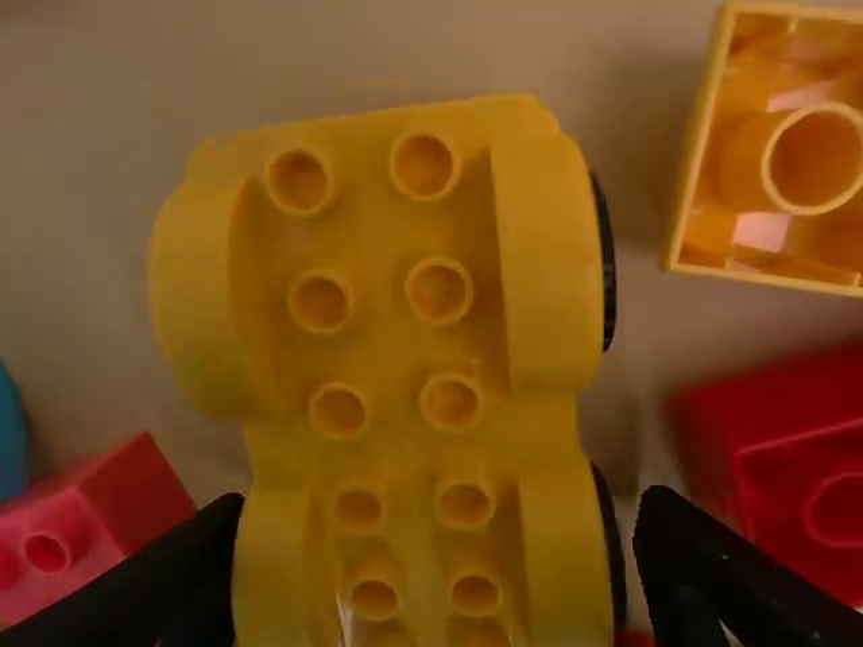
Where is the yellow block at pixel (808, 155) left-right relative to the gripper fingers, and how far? About 4.7 centimeters right, I think.
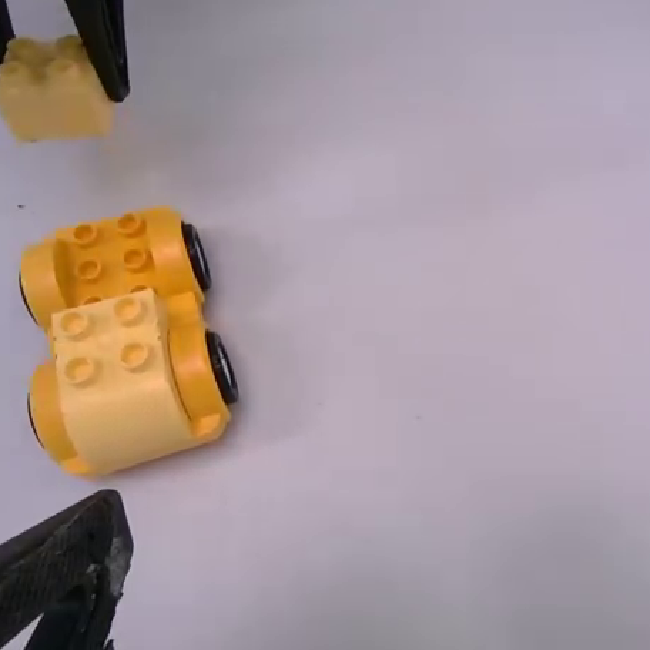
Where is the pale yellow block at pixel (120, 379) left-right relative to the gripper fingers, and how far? About 8.5 centimeters left, I think.
